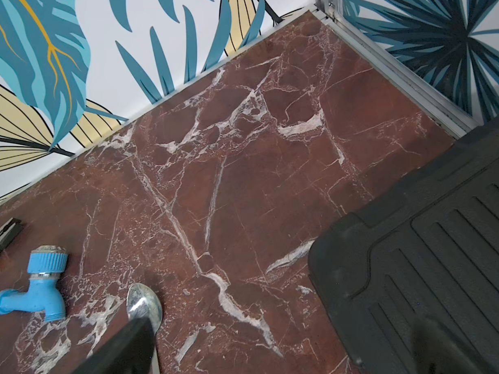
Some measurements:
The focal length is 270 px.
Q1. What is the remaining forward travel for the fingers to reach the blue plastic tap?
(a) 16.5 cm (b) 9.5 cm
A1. a

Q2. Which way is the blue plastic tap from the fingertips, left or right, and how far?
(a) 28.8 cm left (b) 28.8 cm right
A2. a

